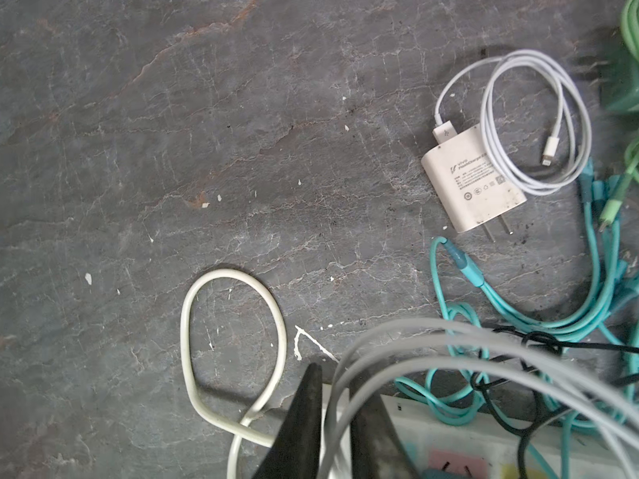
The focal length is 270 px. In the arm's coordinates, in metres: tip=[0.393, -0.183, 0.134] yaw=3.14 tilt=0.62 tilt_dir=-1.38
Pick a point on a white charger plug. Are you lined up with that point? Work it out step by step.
White charger plug: at (478, 195)
Where the gripper would land if it went straight down: (354, 317)
Gap right in the image ≈ 0.087 m
Gap up in the image ≈ 0.081 m
Image right, in the arm's axes = (cos(yaw), sin(yaw)) = (cos(3.14), sin(3.14)) = (-1.000, 0.002)
Image up, in the arm's axes = (-sin(yaw), cos(yaw)) = (-0.002, -1.000)
Move = gap right · image right + gap up · image up = 0.087 · (-1.000, 0.002) + 0.081 · (-0.002, -1.000) = (-0.087, -0.081) m
Target = tip + move = (0.393, -0.183) + (-0.087, -0.081) = (0.306, -0.264) m
Length of the move = √((-0.087)² + (-0.081)²) = 0.119 m
Lined up (within 0.02 m)? 0.119 ≥ 0.02, so no
